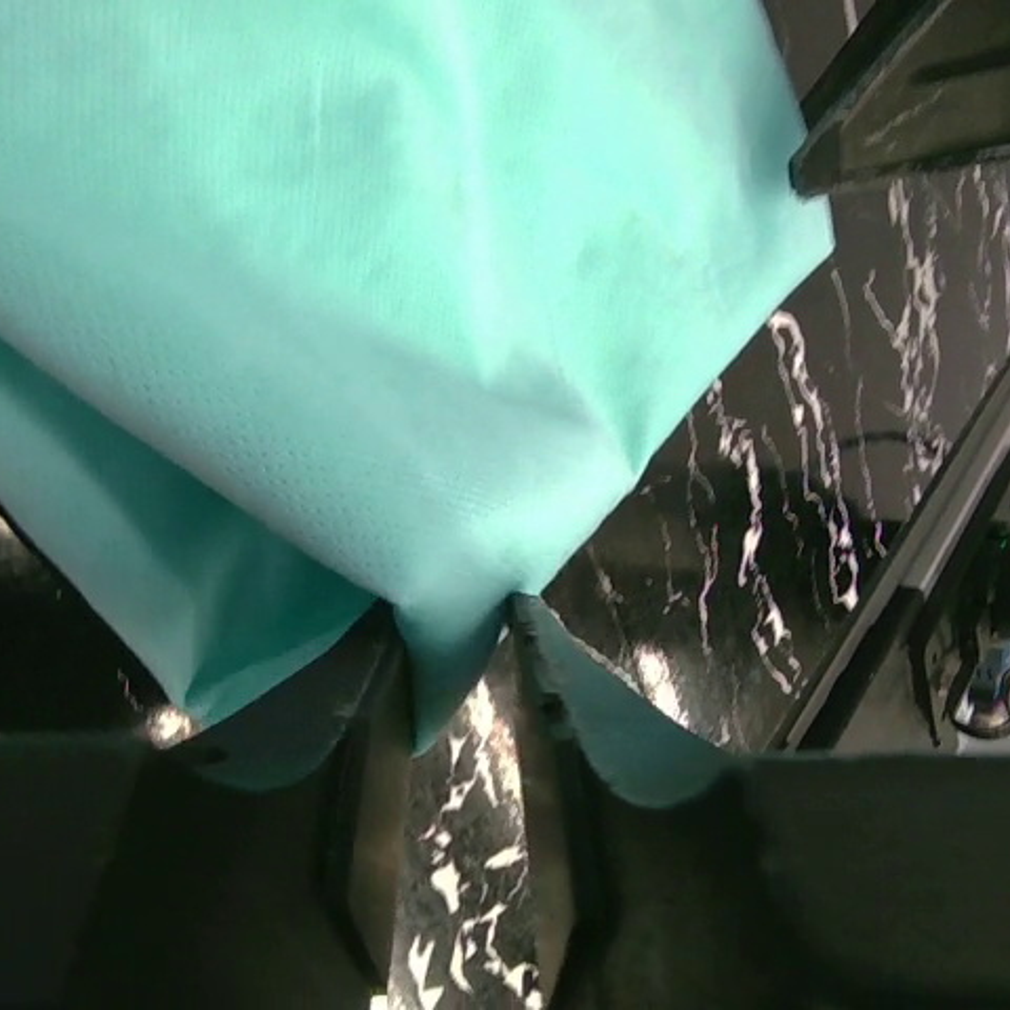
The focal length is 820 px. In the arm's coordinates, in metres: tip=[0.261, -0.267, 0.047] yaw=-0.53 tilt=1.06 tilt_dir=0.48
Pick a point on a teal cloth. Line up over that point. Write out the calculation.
Teal cloth: pixel (306, 310)
Spot straight below the gripper: (463, 619)
Error right in the picture ≈ -0.022 m
Error up in the picture ≈ 0.055 m
Picture right, in the arm's axes = (cos(yaw), sin(yaw)) = (cos(-0.53), sin(-0.53)) = (0.863, -0.506)
Picture up, in the arm's axes = (-sin(yaw), cos(yaw)) = (0.506, 0.863)
Move = error right × picture right + error up × picture up = -0.022 × (0.863, -0.506) + 0.055 × (0.506, 0.863) = (0.009, 0.059) m
New position = tip + move = (0.261, -0.267) + (0.009, 0.059) = (0.270, -0.208) m
Distance to move = √(0.009² + 0.059²) = 0.060 m
Lined up before the move (within 0.02 m)? 0.060 ≥ 0.02, so no
